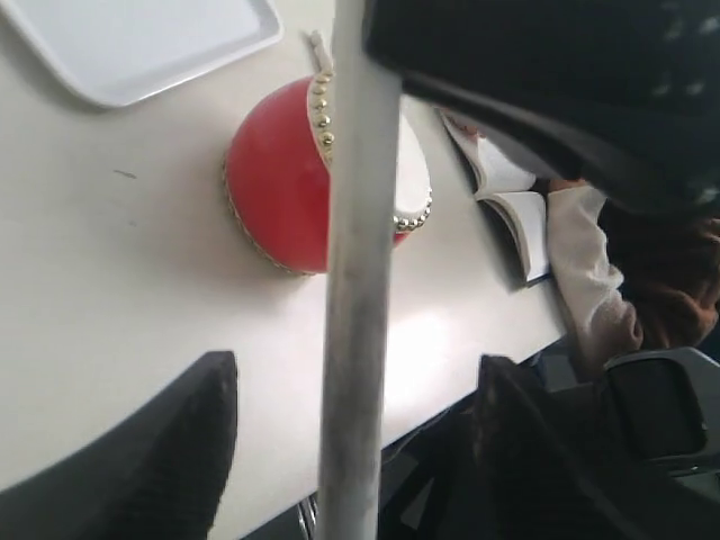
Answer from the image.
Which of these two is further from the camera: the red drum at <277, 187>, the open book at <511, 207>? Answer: The open book.
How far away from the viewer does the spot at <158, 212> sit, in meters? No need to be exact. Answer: Roughly 0.34 meters.
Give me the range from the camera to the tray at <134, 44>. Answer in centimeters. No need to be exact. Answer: Roughly 38 centimeters.
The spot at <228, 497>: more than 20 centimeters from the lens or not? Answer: Yes.
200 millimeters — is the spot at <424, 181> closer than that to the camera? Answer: No.
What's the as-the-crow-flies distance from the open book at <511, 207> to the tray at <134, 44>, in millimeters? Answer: Roughly 496 millimeters.
